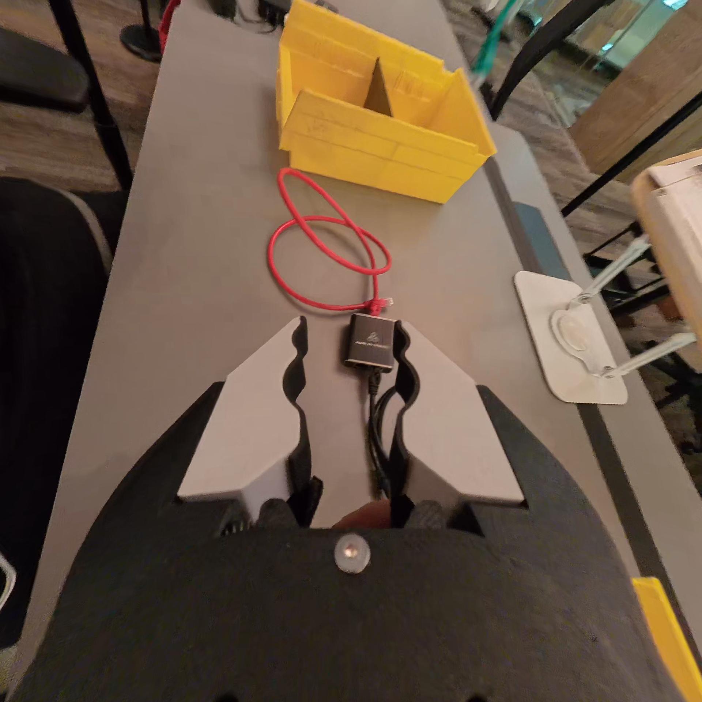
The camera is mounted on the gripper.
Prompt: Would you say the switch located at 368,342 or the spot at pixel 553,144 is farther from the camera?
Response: the spot at pixel 553,144

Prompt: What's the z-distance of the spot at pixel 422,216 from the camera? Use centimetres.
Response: approx. 47.7 centimetres

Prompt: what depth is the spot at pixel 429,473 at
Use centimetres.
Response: approx. 6.7 centimetres

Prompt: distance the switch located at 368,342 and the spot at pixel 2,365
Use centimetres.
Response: approx. 29.7 centimetres

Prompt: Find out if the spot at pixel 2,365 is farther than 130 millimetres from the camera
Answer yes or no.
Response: yes

